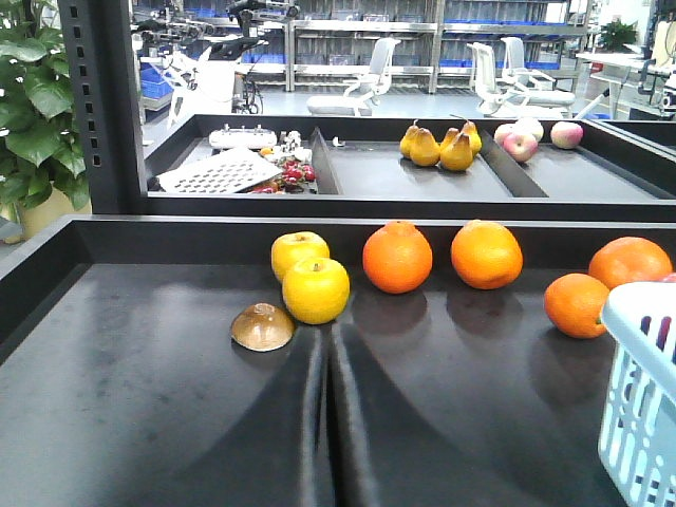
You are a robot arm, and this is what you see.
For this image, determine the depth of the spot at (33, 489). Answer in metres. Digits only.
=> 0.397
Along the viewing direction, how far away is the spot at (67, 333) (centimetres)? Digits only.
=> 58.8
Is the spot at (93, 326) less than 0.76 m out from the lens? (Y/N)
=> Y.
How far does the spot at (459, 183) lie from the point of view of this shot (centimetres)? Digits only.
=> 113.7
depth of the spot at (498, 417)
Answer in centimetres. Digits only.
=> 48.6
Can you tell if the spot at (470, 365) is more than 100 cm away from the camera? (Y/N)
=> N.
